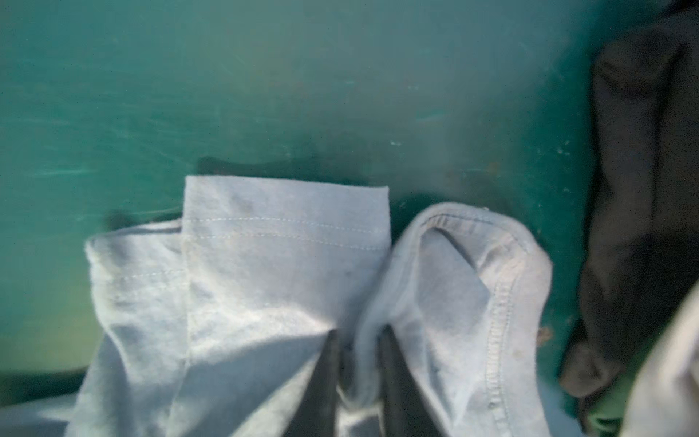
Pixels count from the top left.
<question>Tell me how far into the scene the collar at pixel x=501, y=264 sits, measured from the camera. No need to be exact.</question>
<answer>11 cm</answer>
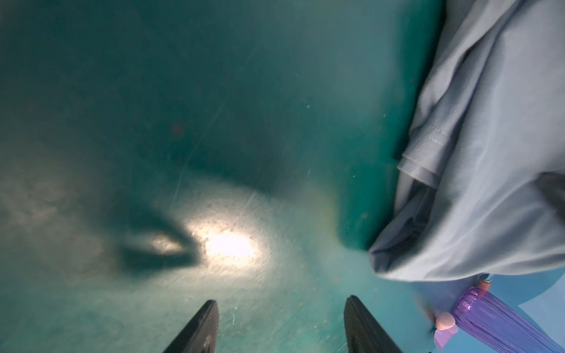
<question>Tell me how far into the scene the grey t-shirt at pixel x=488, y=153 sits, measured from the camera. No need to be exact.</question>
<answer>13 cm</answer>
